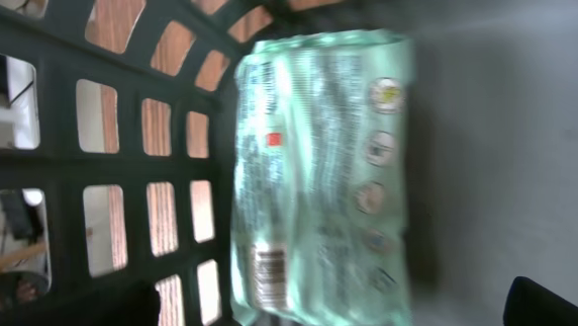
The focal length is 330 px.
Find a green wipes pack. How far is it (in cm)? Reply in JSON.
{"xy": [320, 212], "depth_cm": 13.0}
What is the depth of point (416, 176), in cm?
14.5
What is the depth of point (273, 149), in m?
0.129
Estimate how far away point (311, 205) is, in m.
0.130
